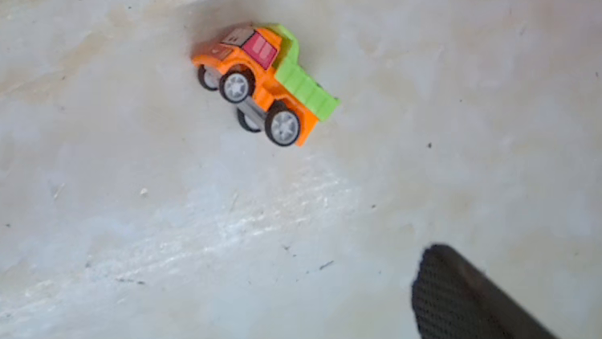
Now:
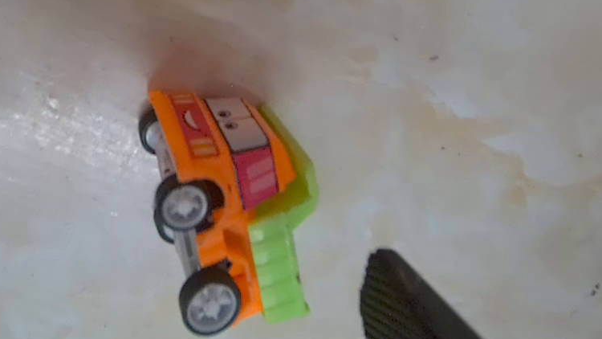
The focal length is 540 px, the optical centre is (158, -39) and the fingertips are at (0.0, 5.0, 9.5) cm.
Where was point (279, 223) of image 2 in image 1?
[288, 64]
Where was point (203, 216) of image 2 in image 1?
[248, 86]
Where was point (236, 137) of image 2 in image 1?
[239, 40]
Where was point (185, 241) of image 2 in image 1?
[247, 105]
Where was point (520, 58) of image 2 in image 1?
out of view
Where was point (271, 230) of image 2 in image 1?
[286, 70]
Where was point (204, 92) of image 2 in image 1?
[219, 39]
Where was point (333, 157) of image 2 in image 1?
[308, 24]
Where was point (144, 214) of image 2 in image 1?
[235, 125]
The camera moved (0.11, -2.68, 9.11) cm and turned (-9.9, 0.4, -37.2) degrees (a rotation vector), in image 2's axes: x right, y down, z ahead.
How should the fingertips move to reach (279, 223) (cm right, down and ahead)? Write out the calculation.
In image 1: (288, 64)
Lens distortion: small
Corrected for the turn = (288, 64) rotated by (9.9, -0.4, 37.2) degrees = (223, 30)
Parallax in y = 30 − 223 = -193 px
Pixels from centre = 30 − (-39) = 69 px
Depth = (focal length × move down − pixels from centre × move ahead) ÷ parallax = (540 × (-2.68) − 69 × 9.11) ÷ (-193) = (-1447.2 − 628.59) ÷ (-193) = -2075.79 ÷ (-193) = 10.8 cm
Right of the camera ≈ 2.4 cm
Down from the camera ≈ 4.9 cm
Offset = (right, down, depth) − fingertips = (2.4, 4.9, 10.8) − (0.0, 5.0, 9.5) = (2.4, -0.1, 1.3) cm
If I closed now, would that point be between the fingertips? maybe
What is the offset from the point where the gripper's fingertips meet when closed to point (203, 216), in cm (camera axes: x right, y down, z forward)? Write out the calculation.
In image 1: (248, 86)
Lens distortion: small
Corrected for the turn = (248, 86) rotated by (9.9, -0.4, 37.2) degrees = (179, 23)
Parallax in y = 23 − 216 = -193 px
Pixels from centre = 23 − (-39) = 62 px
Depth = (focal length × move down − pixels from centre × move ahead) ÷ parallax = (540 × (-2.68) − 62 × 9.11) ÷ (-193) = (-1447.2 − 564.82) ÷ (-193) = -2012.02 ÷ (-193) = 10.4 cm
Right of the camera ≈ 0.9 cm
Down from the camera ≈ 4.7 cm
Offset = (right, down, depth) − fingertips = (0.9, 4.7, 10.4) − (0.0, 5.0, 9.5) = (0.9, -0.3, 0.9) cm
If I closed now, would that point be between the fingertips? maybe
